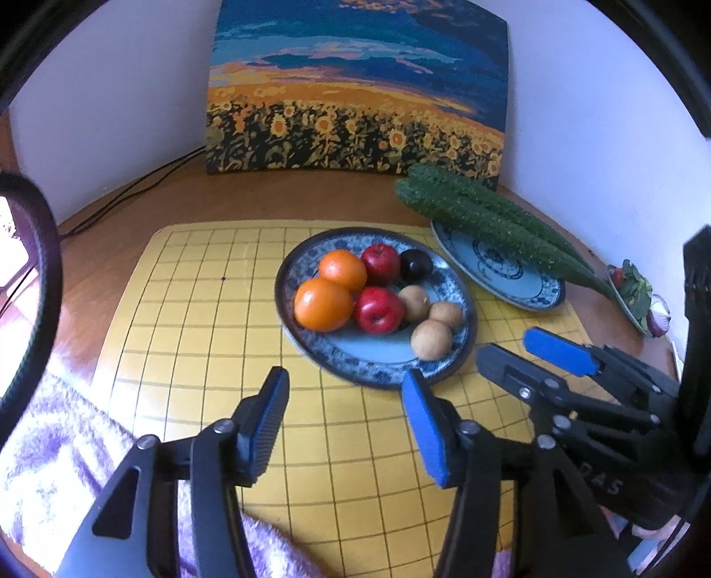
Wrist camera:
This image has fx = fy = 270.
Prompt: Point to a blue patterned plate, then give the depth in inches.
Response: <355, 371>, 6.1 inches

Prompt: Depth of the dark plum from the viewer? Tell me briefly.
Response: 7.9 inches or so.

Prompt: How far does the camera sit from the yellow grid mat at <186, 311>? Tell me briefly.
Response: 6.8 inches.

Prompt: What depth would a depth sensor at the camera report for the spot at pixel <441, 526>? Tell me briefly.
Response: 4.2 inches or so.

